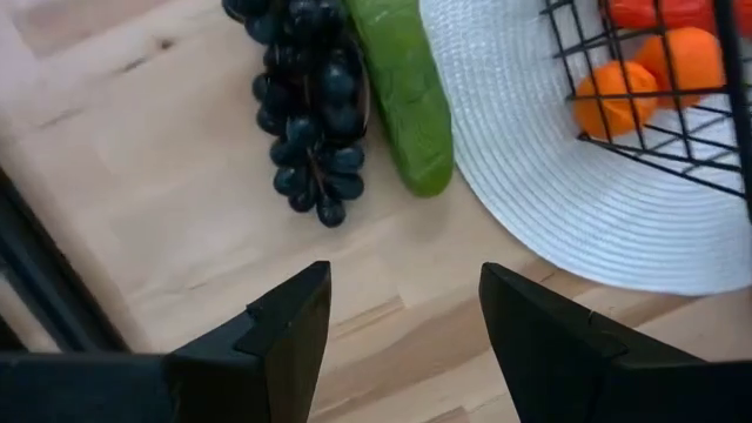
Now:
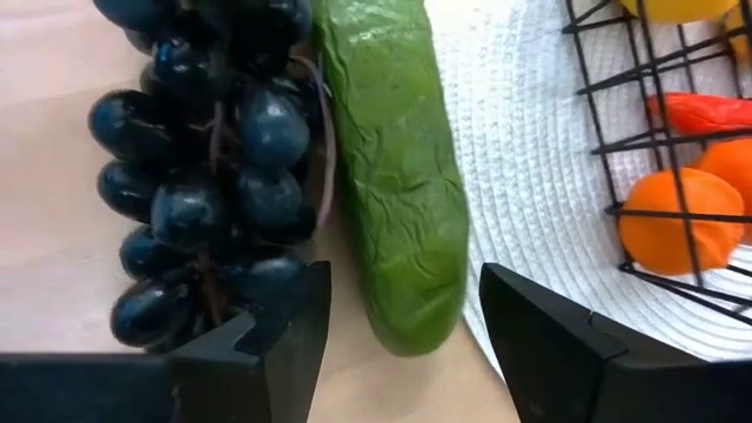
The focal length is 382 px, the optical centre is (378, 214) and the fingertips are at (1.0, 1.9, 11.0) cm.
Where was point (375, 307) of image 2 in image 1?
[401, 170]
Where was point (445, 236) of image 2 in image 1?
[435, 126]
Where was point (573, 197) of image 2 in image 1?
[541, 91]
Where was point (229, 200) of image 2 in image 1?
[320, 120]
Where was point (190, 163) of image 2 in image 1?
[298, 104]
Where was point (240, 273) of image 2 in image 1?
[329, 156]
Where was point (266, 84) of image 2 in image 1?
[329, 58]
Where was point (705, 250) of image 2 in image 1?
[618, 119]
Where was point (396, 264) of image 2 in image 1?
[409, 144]
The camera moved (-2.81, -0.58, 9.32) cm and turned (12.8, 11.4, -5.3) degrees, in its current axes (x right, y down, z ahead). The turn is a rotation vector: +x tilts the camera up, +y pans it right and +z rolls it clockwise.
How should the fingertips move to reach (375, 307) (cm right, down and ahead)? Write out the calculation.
In image 1: (401, 170)
Lens distortion: small
With the camera's turn undone = (401, 170) rotated by (-12.8, -11.4, 5.3) degrees = (324, 255)
Shift in y = 255 − 307 = -52 px
Pixels from centre = 255 − 214 = 41 px
Depth = (focal length × move down − pixels from centre × move ahead) ÷ shift = (382 × (-0.58) − 41 × 9.32) ÷ (-52) = (-221.56 − 382.12) ÷ (-52) = -603.68 ÷ (-52) = 11.6 cm
Right of the camera = (x − centre x) × depth ÷ focal length = (375 − 378) × 11.6 ÷ 382 = -0.1 cm
Down from the camera = (y − centre y) × depth ÷ focal length = (307 − 214) × 11.6 ÷ 382 = 2.8 cm
From the fingertips = (right, down, depth) − fingertips = (-0.1, 2.8, 11.6) − (1.0, 1.9, 11.0) = (-1.1, 0.9, 0.6) cm
Would the fingertips close on that exact spot? maybe
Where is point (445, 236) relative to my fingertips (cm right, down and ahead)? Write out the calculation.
In image 1: (435, 126)
Lens distortion: small
With the camera's turn undone = (435, 126) rotated by (-12.8, -11.4, 5.3) degrees = (362, 215)
Shift in x = 362 − 445 = -83 px
Pixels from centre = 362 − 378 = -16 px
Depth = (focal length × move right − pixels from centre × move ahead) ÷ shift = (382 × (-2.81) − (-16) × 9.32) ÷ (-83) = (-1073.42 − (-149.12)) ÷ (-83) = -924.3 ÷ (-83) = 11.1 cm
Right of the camera = (x − centre x) × depth ÷ focal length = (445 − 378) × 11.1 ÷ 382 = 1.9 cm
Down from the camera = (y − centre y) × depth ÷ focal length = (236 − 214) × 11.1 ÷ 382 = 0.6 cm
From the fingertips = (right, down, depth) − fingertips = (1.9, 0.6, 11.1) − (1.0, 1.9, 11.0) = (0.9, -1.3, 0.1) cm
Would the fingertips close on that exact spot? maybe
